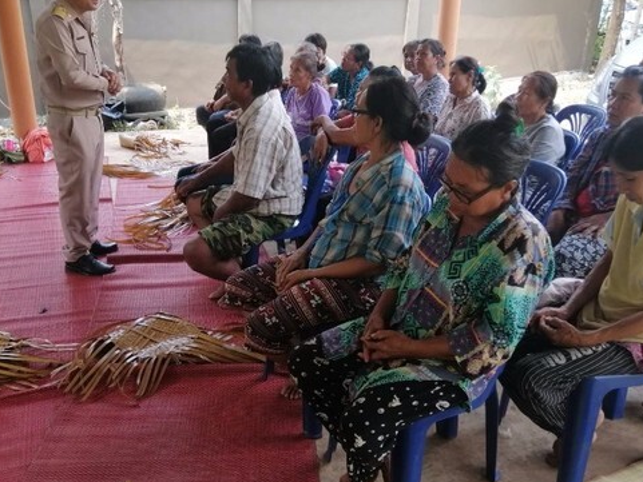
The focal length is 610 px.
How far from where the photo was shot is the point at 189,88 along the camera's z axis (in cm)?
879

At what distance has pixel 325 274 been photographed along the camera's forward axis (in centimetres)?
211

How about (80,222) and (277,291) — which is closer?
(277,291)

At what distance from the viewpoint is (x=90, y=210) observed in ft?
11.2

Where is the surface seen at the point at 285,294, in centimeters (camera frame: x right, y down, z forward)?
(-13, 19, 212)

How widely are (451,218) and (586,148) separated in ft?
4.69

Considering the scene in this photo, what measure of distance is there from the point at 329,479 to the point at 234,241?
1.19m

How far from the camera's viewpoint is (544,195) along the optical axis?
2604mm

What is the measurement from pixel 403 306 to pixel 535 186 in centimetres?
116

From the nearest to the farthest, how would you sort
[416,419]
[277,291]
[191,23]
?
[416,419]
[277,291]
[191,23]

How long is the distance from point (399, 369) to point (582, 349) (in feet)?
1.88

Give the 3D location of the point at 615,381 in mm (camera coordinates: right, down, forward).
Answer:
(849, 406, 1766)

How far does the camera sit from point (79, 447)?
6.73 feet

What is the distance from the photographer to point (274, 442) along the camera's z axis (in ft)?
6.89

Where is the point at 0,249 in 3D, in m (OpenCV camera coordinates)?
(-2.00, 0.05, 3.75)

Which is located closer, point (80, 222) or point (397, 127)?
point (397, 127)

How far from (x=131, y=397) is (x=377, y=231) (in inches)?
46.0

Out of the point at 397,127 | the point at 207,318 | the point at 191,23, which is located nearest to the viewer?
the point at 397,127

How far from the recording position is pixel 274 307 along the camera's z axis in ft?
6.92

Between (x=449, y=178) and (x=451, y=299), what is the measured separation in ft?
1.08

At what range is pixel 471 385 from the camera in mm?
1613

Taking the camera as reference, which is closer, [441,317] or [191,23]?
[441,317]

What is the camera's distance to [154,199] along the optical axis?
4.74 meters
